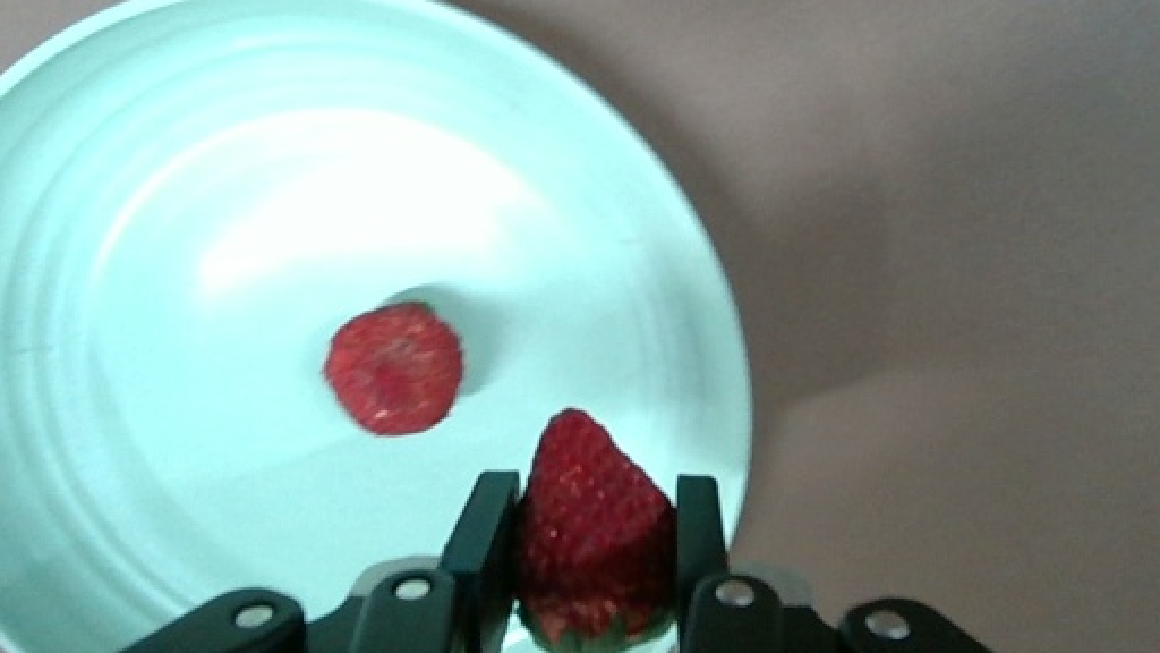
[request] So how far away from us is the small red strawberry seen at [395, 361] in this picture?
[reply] 20 cm
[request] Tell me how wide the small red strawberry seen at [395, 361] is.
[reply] 3 cm
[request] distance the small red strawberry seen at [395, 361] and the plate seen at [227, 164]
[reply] 6 cm
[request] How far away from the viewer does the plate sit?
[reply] 21 cm
